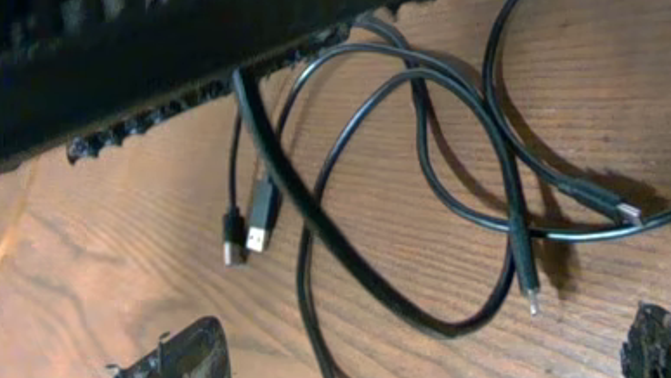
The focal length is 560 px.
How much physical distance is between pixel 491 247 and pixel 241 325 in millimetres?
171

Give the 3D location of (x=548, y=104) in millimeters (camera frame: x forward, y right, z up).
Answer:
(205, 81, 32)

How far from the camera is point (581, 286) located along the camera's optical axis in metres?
0.176

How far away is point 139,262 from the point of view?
0.470m

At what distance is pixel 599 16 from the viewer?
19.7 cm

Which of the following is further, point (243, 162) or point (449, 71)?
point (243, 162)

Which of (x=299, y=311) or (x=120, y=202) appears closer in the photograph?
(x=299, y=311)

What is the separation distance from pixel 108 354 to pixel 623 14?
43.7 centimetres

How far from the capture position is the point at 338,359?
10.19 inches

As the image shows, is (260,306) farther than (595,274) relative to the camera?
Yes

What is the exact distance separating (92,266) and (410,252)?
1.311 feet

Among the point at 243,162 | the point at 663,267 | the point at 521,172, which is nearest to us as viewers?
the point at 663,267

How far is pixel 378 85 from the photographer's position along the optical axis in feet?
0.950

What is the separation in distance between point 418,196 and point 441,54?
0.070 meters

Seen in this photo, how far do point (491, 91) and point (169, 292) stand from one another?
0.927 feet

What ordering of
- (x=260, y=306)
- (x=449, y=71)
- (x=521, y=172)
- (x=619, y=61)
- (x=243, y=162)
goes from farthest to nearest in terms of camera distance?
(x=243, y=162)
(x=260, y=306)
(x=449, y=71)
(x=521, y=172)
(x=619, y=61)

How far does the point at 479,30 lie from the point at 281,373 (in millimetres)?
192

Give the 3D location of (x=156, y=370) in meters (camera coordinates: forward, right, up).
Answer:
(0.079, -0.023, -0.024)

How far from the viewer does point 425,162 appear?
0.246m

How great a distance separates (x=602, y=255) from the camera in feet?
0.569

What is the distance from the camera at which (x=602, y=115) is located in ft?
0.610

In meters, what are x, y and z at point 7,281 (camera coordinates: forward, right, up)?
(0.792, -0.417, -0.118)

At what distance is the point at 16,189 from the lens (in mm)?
879
